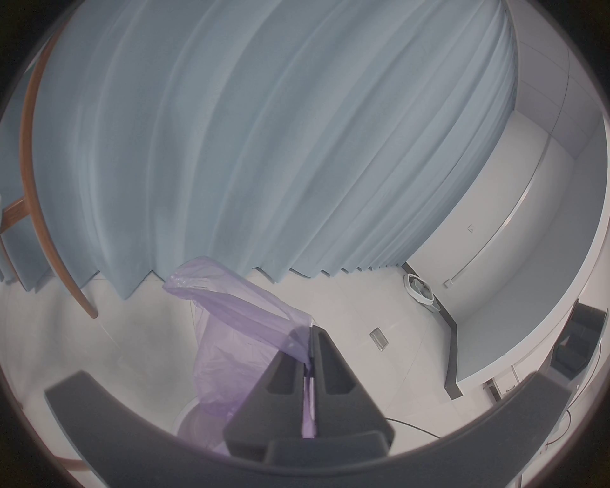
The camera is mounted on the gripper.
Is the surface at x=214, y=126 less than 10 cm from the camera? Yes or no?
no
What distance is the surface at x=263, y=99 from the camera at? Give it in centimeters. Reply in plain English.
The image puts the surface at x=263, y=99 at a depth of 26.2 cm.
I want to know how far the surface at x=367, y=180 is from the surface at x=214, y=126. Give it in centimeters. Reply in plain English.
The vector from the surface at x=367, y=180 to the surface at x=214, y=126 has a length of 52.1 cm.
